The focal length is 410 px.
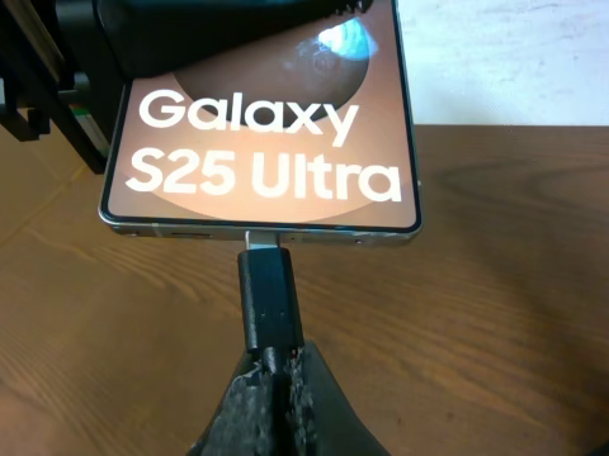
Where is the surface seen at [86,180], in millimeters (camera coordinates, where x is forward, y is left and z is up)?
(818, 452, 99)

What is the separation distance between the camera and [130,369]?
0.440m

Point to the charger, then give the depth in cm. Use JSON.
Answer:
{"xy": [268, 298], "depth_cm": 9.1}

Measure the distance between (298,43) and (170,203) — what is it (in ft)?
0.192

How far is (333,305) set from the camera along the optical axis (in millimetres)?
420

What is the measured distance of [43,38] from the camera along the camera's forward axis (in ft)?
0.312

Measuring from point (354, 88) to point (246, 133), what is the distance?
3.2 cm

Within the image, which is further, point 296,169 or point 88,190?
point 88,190

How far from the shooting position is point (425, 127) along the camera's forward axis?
0.585 meters

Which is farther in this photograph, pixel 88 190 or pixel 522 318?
pixel 88 190

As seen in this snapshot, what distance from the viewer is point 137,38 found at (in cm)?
9.5

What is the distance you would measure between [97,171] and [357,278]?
12.98 inches

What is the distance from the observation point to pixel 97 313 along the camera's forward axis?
52.0 cm

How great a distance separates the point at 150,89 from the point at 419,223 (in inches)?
3.05

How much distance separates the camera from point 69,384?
0.449 meters

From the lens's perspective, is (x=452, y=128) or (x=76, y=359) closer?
(x=76, y=359)

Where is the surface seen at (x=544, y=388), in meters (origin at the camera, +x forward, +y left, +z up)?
(0.314, -0.175, -0.117)

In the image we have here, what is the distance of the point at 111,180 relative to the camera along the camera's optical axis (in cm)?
9.7
